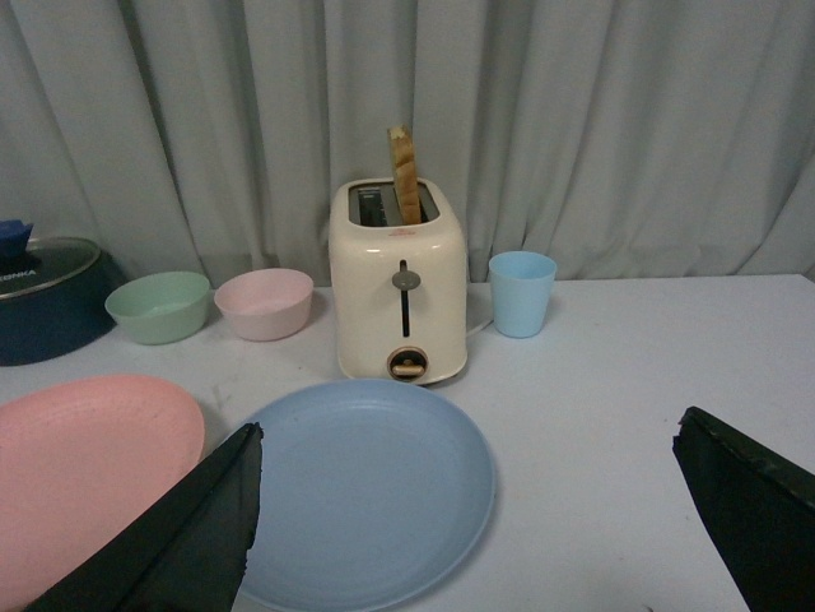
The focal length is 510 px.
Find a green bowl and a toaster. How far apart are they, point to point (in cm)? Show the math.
Green bowl: at (150, 321), depth ≈ 57.3 cm
Toaster: at (397, 273), depth ≈ 43.2 cm
Gap in the image plane ≈ 28.7 cm
Depth gap = 57.3 − 43.2 = 14.1 cm
Distance = √(gap in the image plane² + depth gap²) = √(28.7² + 14.1²) = 32.0 cm
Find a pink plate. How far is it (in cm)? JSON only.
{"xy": [92, 446], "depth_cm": 44.8}
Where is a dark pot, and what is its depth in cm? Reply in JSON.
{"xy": [57, 286], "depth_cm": 55.3}
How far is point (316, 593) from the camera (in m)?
0.330
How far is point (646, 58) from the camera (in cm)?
55.6
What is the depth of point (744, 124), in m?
0.593
